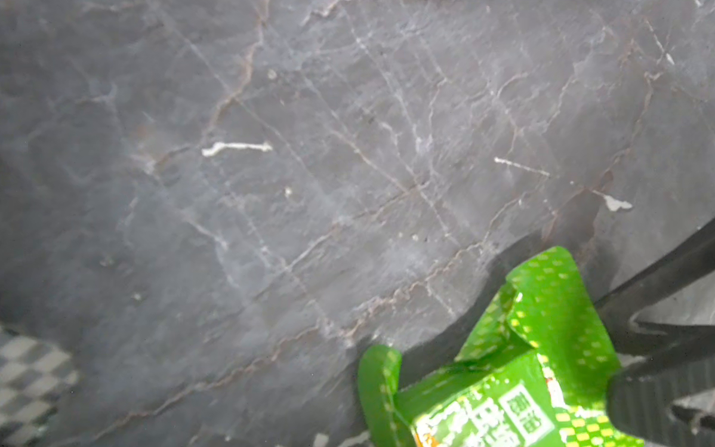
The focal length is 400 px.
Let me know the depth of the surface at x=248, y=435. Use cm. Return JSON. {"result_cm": 9.5}
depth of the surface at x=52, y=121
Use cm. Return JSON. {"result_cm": 10.0}
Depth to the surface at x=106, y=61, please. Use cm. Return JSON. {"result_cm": 10.6}
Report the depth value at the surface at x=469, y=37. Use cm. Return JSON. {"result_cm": 13.8}
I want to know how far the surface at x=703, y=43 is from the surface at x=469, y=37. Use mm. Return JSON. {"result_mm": 149}
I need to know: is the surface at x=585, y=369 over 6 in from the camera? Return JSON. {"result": false}
